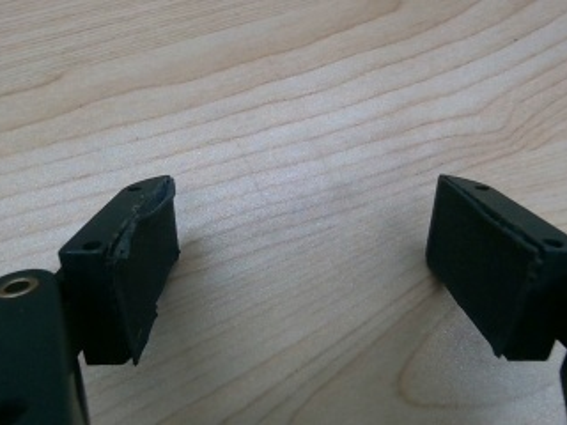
Pixel column 401, row 385 has a depth from the camera of 0.093 metres.
Seen from the camera, pixel column 121, row 29 lies further off than pixel column 52, row 192 by about 0.029 metres.
The 3D distance between pixel column 121, row 29 and pixel column 406, row 298 comes to 0.136 metres.
Seen from the camera, pixel column 316, row 301 lies at a depth of 0.101 metres.
